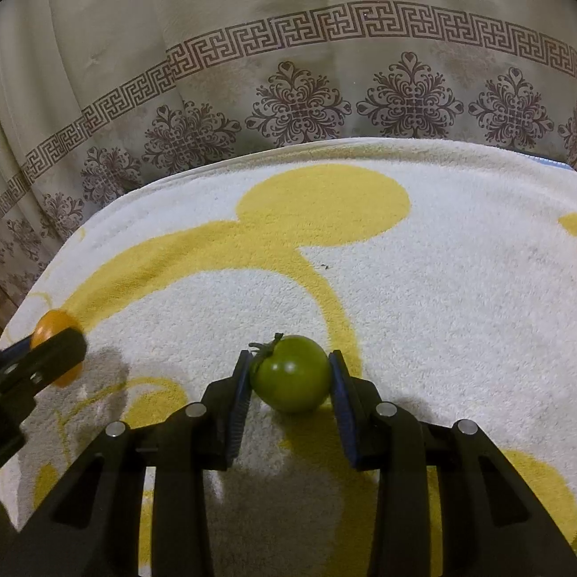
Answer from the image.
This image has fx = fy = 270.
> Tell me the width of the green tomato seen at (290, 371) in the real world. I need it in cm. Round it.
3
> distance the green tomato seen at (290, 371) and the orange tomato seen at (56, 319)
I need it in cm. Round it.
13
